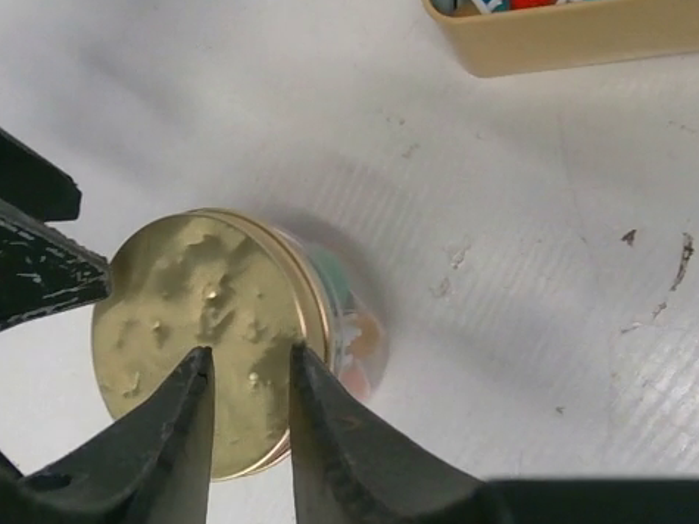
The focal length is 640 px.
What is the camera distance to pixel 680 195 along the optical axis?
21.2 centimetres

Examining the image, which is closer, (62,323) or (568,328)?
(568,328)

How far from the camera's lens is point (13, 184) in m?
0.211

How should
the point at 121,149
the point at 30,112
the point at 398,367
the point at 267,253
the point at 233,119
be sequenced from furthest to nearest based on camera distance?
the point at 30,112, the point at 121,149, the point at 233,119, the point at 398,367, the point at 267,253

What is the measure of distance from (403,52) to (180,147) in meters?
0.104

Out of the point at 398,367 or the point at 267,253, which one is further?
the point at 398,367

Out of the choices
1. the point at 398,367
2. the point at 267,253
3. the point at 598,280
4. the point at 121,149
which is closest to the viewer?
the point at 267,253

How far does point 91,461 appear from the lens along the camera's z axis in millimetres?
76

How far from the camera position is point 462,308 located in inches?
9.14

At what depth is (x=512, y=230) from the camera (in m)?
0.228

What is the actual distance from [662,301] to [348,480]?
0.169m

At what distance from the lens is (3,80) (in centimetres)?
31.8

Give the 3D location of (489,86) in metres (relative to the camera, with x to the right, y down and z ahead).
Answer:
(0.047, -0.062, 0.233)

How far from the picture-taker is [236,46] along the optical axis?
26.9cm

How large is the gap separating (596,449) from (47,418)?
0.805 feet

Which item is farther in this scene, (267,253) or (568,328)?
(568,328)

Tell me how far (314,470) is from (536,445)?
15.2 cm

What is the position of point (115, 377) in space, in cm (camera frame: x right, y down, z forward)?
(-7.7, 3.8, 19.7)

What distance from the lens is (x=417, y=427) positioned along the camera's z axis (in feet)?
0.773

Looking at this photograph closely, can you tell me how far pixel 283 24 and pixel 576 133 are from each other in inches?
4.81

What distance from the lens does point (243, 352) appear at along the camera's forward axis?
0.602 feet

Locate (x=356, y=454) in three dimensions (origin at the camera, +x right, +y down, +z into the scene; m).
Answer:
(0.001, 0.026, 0.085)

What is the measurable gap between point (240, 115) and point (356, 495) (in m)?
0.223
